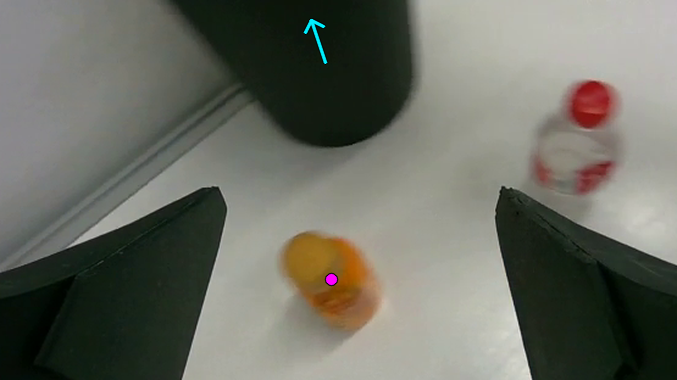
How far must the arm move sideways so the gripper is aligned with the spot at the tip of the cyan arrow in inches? Left by 1.5 inches
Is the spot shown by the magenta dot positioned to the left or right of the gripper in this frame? Left
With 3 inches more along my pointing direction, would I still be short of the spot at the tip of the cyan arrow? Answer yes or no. Yes
